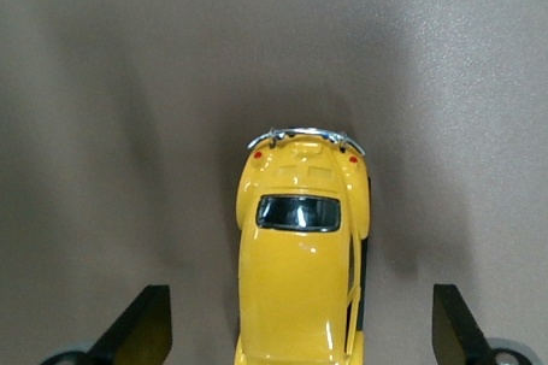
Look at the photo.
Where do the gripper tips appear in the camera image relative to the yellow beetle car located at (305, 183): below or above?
below
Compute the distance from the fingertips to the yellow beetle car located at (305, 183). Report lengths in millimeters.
48 millimeters
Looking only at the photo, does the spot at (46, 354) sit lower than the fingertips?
yes
